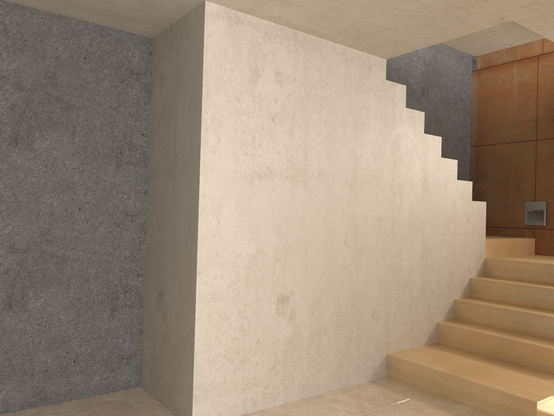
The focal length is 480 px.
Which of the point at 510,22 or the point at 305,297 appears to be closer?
the point at 305,297

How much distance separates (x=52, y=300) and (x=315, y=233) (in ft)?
5.84

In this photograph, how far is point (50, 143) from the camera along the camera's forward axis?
3.06m

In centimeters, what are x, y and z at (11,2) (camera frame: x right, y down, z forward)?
(-162, -125, 292)

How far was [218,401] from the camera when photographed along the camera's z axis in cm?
289

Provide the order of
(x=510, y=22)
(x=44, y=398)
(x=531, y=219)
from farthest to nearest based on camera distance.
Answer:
(x=531, y=219) > (x=510, y=22) > (x=44, y=398)

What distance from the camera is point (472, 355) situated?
3.83 m

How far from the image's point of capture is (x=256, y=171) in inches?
120

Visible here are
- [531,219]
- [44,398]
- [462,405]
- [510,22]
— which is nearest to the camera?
[44,398]

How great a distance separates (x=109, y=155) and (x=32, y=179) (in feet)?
1.67

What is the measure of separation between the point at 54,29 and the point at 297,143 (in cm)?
172

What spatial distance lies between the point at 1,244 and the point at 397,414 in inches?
106

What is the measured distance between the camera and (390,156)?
381 cm

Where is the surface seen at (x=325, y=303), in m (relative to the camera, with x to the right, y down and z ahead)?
(0.34, 0.68, 3.40)

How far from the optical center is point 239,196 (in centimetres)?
297

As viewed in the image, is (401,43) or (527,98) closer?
(401,43)

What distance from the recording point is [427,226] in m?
4.10

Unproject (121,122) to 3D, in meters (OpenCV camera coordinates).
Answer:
(-1.08, -0.60, 3.33)

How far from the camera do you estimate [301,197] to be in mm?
3265

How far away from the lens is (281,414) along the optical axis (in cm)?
303

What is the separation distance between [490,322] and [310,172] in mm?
2124

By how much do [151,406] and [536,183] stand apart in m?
4.52

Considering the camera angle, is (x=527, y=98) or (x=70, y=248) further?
(x=527, y=98)
